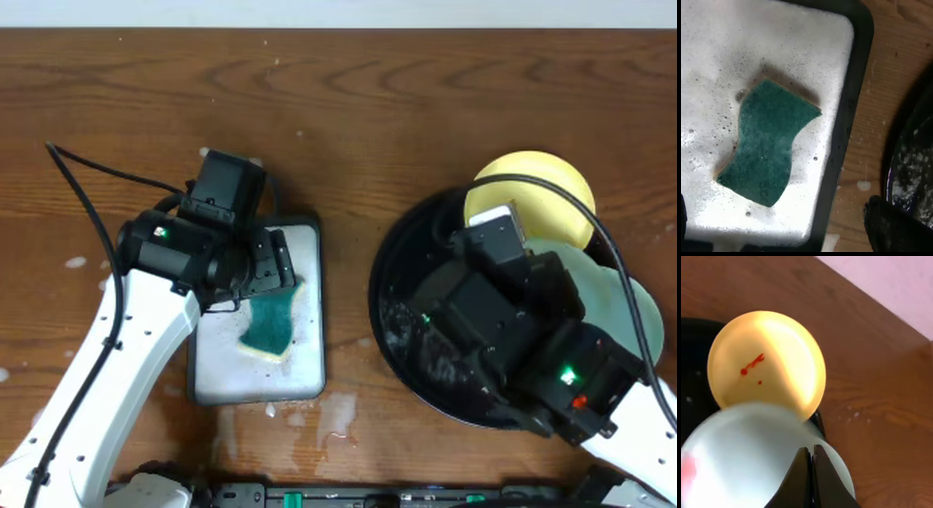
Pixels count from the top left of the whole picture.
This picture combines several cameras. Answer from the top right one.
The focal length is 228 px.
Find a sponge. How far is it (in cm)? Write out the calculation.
Location: (768, 140)
Opposite edges: (740, 194), (789, 91)
Size in the image = sqrt((789 - 740)^2 + (194 - 91)^2) = 114 px
Actual size ≈ 11.4 cm
Distance from the camera = focal length * actual size / size in the image = 228 * 11.4 / 114 = 22.8 cm
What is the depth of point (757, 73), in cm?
22.4
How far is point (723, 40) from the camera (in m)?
0.21
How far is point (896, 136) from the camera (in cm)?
26.7
